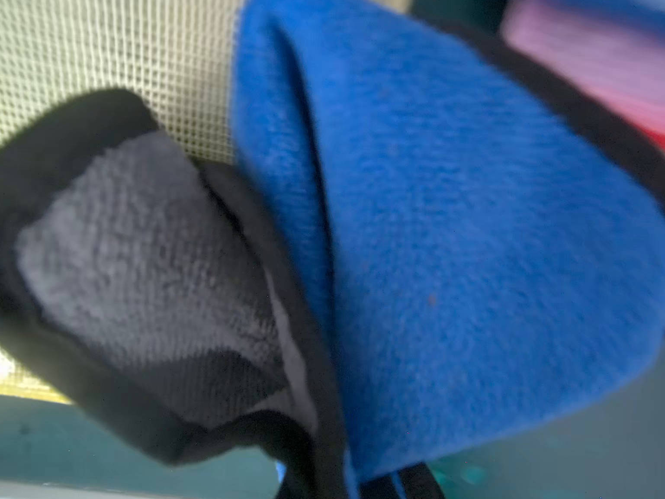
Input: hey which is further back, the spot at 338,468 or the spot at 207,145
Output: I'd go with the spot at 207,145.
Input: What's the camera depth reading for the spot at 65,27?
Output: That's 9.4 cm.
Input: what is distance of the spot at 199,489 to the camera
Output: Roughly 20.5 cm from the viewpoint.
